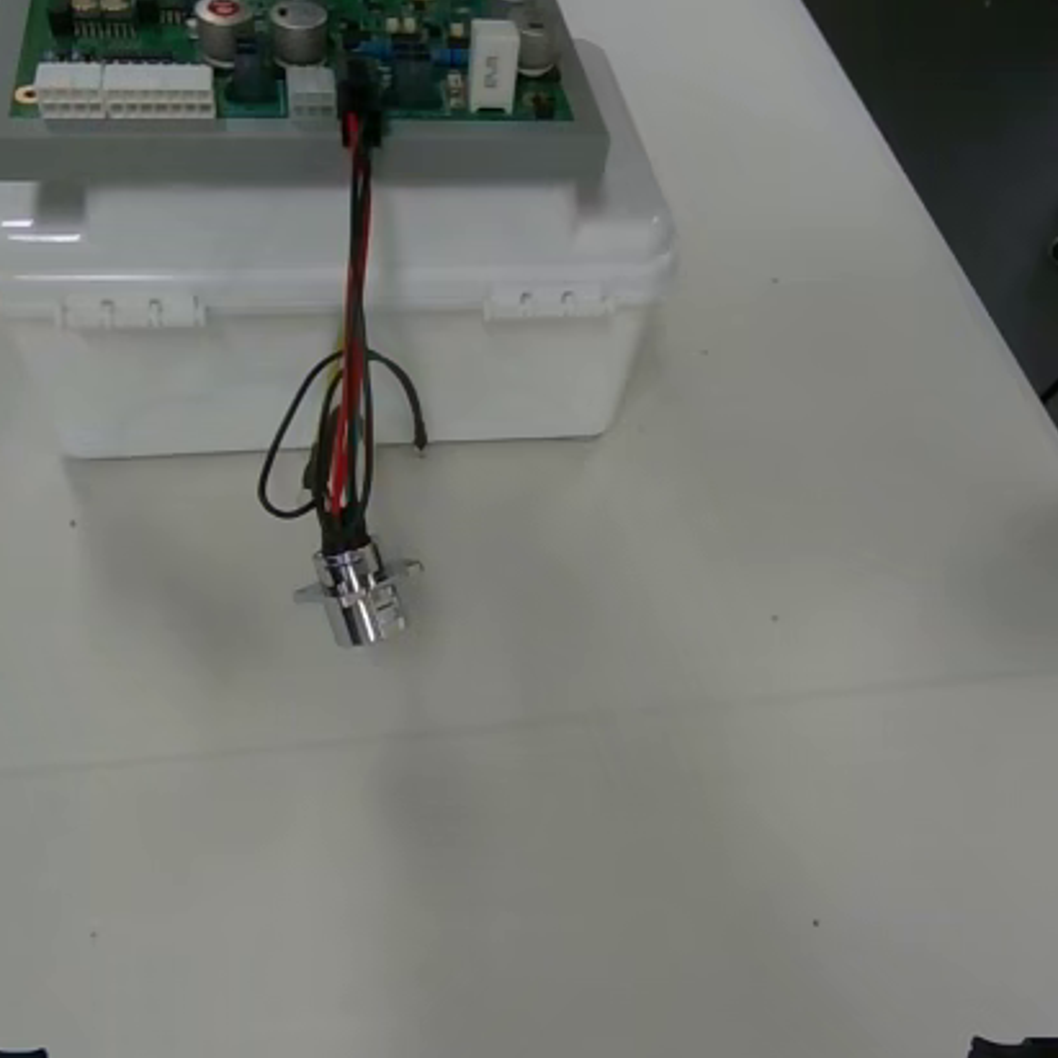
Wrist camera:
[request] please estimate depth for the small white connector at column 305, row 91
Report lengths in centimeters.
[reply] 30.8 cm
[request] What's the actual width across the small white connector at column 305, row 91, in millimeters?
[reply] 15 mm
